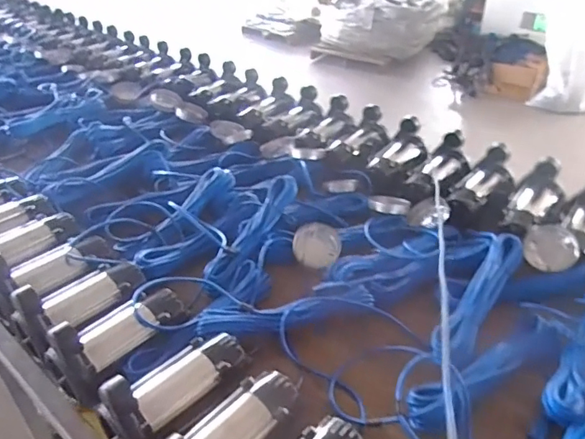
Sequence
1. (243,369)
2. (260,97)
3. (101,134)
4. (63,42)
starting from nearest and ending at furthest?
(243,369), (101,134), (260,97), (63,42)

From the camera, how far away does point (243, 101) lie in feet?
5.481

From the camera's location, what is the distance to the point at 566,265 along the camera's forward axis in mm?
1014

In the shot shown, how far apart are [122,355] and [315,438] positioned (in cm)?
36.2

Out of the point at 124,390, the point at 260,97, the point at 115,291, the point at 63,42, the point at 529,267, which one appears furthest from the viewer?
the point at 63,42

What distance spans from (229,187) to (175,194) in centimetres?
13.8

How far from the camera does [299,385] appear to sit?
84.1 cm

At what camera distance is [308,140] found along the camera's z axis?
4.736 feet

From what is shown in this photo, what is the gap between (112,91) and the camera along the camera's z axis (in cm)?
184.7

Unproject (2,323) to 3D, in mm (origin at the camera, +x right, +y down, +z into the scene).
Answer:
(-562, 202, 956)

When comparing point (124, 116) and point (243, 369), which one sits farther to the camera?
point (124, 116)

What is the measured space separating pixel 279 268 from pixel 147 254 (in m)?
0.287

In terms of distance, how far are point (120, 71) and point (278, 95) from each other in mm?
646

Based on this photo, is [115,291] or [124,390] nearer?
[124,390]

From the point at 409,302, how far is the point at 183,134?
2.962ft

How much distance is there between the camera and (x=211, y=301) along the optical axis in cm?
98.9

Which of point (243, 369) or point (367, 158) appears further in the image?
point (367, 158)

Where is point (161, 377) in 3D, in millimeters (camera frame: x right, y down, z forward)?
(-206, 250, 773)

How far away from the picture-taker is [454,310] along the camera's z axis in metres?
0.925

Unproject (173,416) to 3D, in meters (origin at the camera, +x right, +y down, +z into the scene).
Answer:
(-0.180, 0.298, 0.742)

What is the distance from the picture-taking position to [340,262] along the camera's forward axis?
1.049m

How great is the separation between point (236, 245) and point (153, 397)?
402mm

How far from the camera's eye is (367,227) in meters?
1.141
